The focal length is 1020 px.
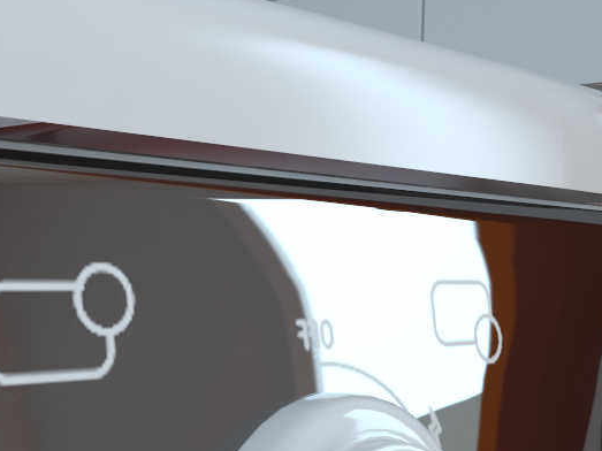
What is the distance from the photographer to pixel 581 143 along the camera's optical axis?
0.24 m

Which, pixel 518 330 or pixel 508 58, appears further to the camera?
pixel 508 58

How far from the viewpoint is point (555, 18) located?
71 centimetres

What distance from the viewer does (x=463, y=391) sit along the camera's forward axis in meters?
0.20

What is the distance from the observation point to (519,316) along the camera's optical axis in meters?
0.22

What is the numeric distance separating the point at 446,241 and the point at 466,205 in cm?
1

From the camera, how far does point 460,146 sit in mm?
210

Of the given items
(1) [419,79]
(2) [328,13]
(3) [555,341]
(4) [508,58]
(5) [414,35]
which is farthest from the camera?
(2) [328,13]

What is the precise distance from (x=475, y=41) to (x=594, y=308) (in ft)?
1.77

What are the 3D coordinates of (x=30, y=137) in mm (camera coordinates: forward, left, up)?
(457, 122, 40)

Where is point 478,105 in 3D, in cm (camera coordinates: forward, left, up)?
(22, -4, 3)

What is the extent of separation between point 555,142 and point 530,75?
0.02 m

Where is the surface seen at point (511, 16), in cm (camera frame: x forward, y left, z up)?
(74, -15, 15)

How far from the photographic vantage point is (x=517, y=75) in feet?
0.76

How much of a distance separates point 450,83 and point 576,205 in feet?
0.24

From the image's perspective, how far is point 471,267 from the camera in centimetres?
21

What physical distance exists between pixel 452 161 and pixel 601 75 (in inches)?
20.2

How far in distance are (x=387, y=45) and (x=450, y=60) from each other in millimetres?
21

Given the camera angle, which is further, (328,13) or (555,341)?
(328,13)

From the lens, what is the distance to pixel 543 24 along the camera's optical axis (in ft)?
2.35

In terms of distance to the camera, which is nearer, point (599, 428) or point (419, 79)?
point (419, 79)

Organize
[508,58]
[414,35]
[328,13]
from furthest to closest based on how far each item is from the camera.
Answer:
[328,13] → [414,35] → [508,58]

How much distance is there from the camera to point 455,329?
200mm
